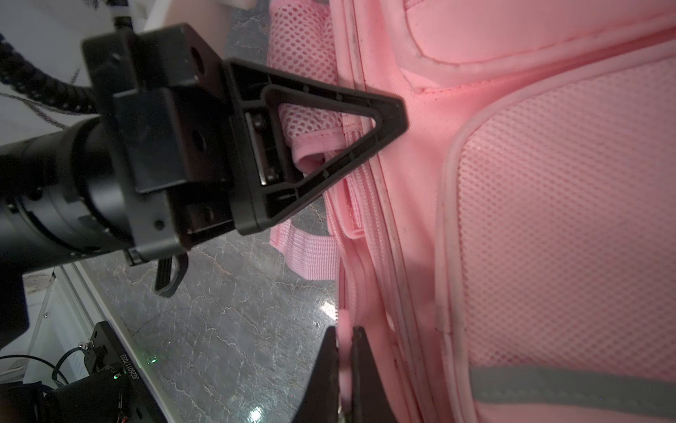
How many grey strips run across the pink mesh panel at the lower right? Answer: There is one grey strip.
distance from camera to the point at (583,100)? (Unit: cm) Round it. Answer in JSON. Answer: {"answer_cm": 8}
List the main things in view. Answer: I can see a pink fabric bag, a black robot arm with a triangular gripper finger, dark gripper tips at the bottom, a grey floor, and black equipment with cables.
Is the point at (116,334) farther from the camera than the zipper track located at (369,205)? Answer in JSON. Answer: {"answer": true}
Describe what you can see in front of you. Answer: A pink fabric bag with mesh-textured panels and a grey strip fills the right side of the view. A black robot arm with a triangular, open-framed gripper finger reaches in from the left, and the tips of a dark gripper show at the bottom edge. Below them is a grey floor with shiny reflections, with some black equipment and cables in the lower left corner.
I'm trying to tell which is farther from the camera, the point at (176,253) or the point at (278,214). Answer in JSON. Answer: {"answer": "point at (278,214)"}
